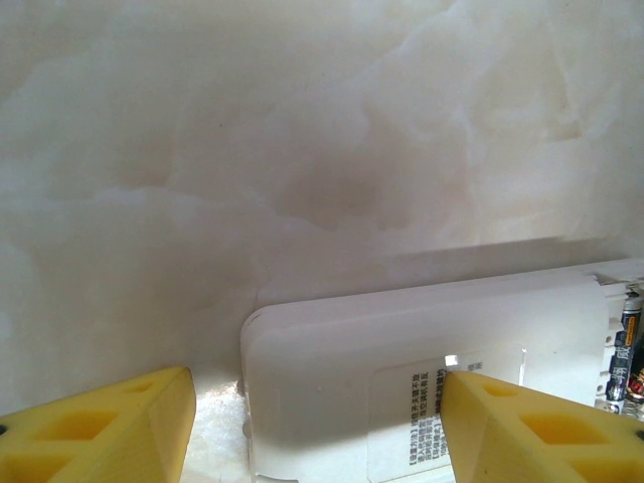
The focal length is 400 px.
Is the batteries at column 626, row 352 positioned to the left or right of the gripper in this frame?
right

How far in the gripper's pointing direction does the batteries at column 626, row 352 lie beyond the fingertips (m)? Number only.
0.020

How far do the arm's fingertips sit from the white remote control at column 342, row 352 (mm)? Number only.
16

